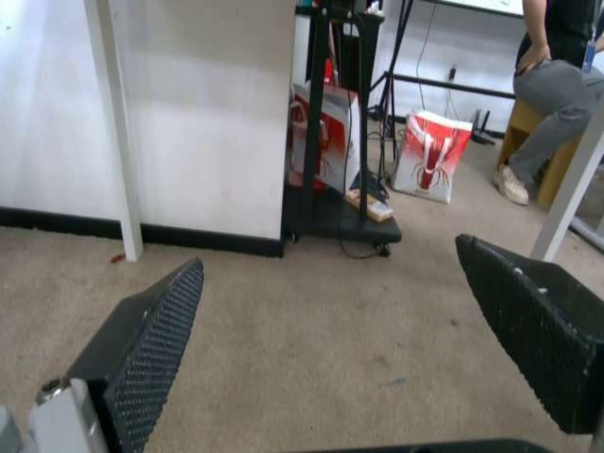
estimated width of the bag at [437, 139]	26 cm
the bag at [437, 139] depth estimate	144 cm
